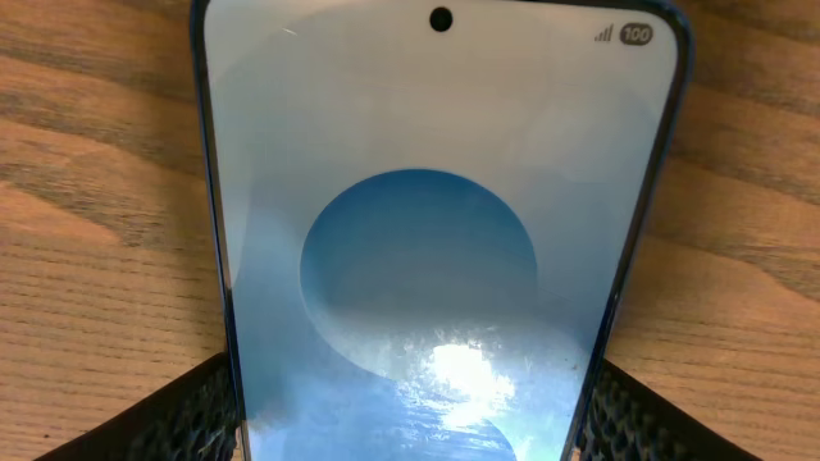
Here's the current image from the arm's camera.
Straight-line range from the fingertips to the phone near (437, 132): 57 millimeters.
